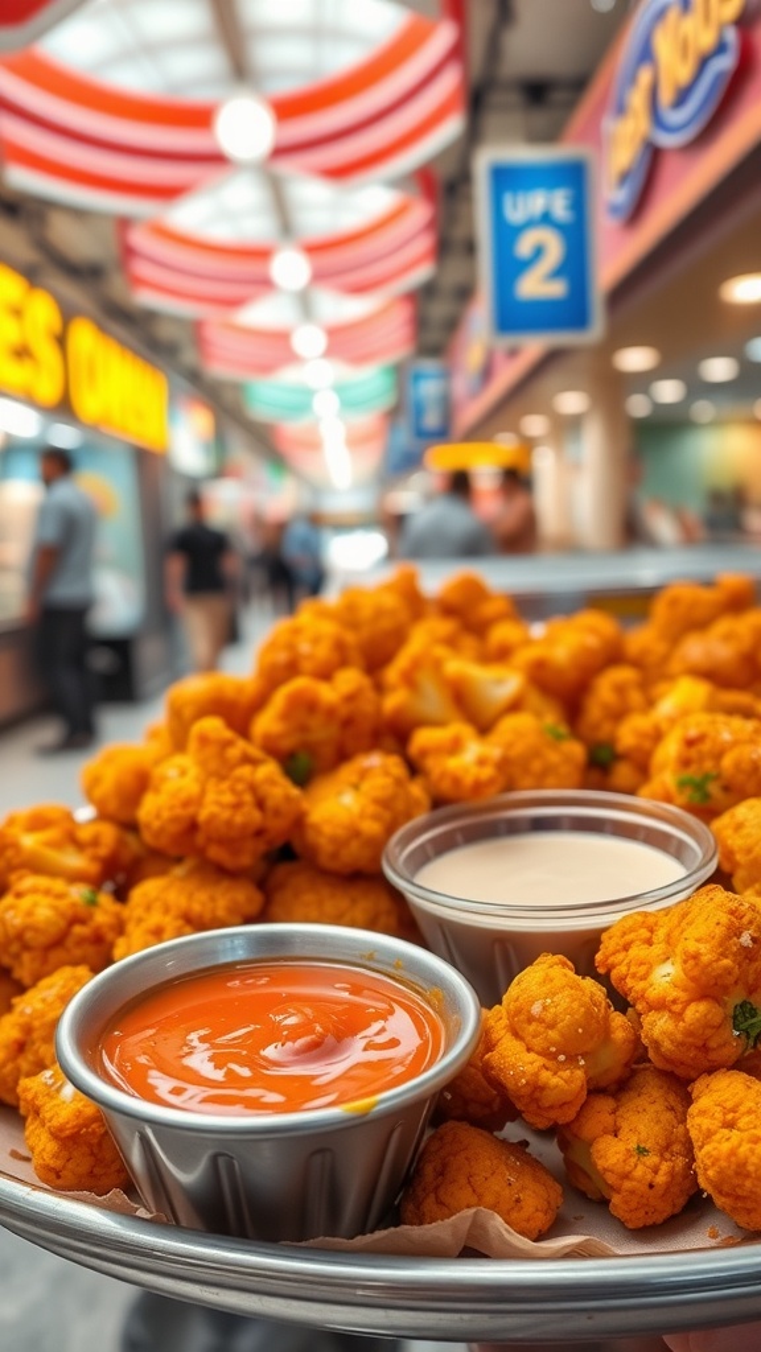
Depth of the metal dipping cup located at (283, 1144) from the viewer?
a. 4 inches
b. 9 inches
b

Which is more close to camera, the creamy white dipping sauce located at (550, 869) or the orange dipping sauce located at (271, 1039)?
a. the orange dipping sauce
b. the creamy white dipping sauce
a

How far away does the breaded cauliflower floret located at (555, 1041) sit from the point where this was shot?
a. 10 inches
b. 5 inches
a

